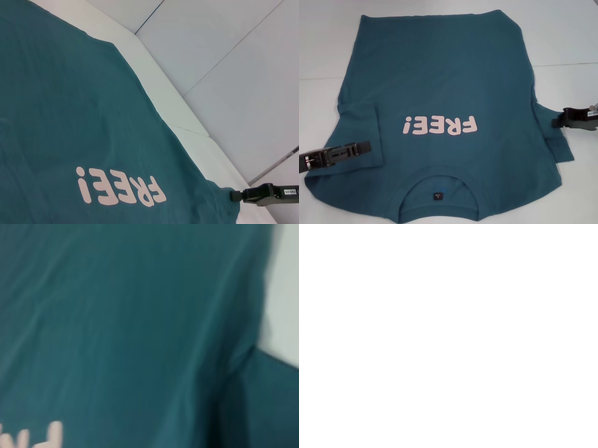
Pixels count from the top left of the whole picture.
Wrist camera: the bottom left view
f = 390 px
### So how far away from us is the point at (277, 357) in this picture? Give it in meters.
Depth: 0.245 meters.

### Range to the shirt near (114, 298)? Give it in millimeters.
Close to 348 millimeters.

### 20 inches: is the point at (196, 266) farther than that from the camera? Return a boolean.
false

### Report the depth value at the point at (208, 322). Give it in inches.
I'd estimate 11.1 inches.

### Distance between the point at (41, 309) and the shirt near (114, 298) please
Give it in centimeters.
Roughly 9.2 centimeters in a straight line.

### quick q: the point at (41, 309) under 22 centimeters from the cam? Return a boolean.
false

